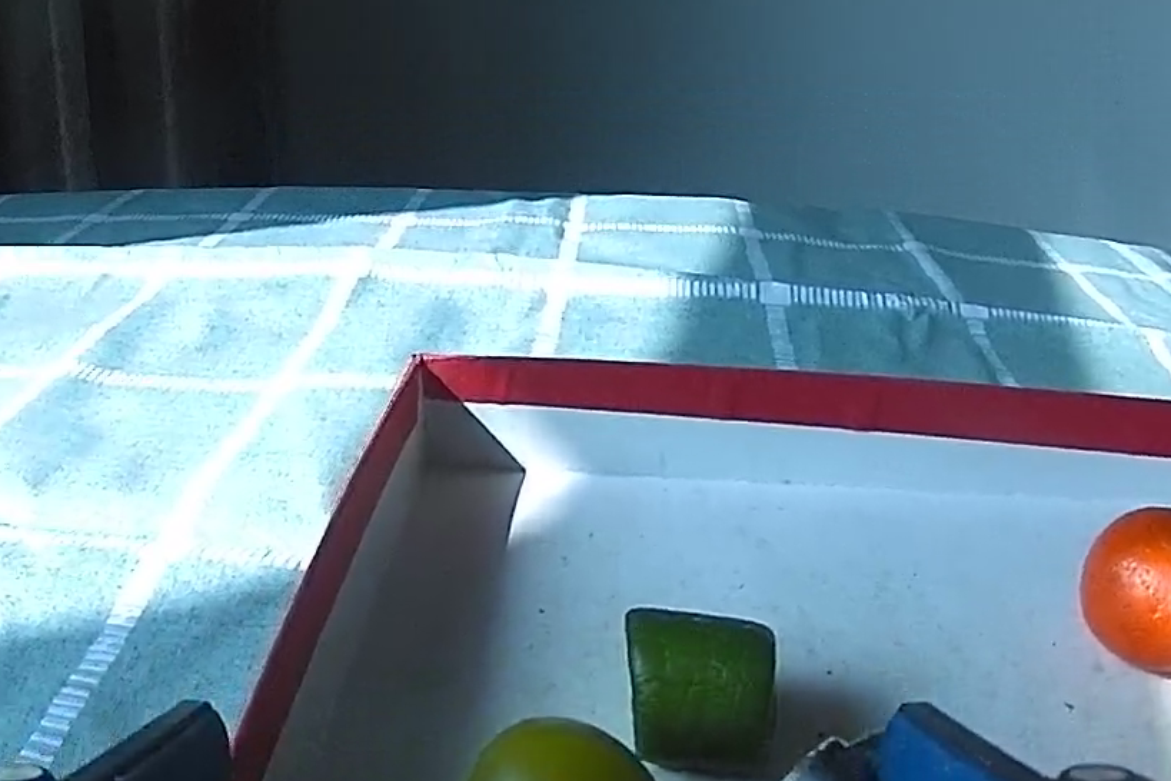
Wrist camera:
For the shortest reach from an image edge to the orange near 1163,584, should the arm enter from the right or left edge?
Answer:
Right
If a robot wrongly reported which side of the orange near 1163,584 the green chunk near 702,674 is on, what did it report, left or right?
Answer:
Right
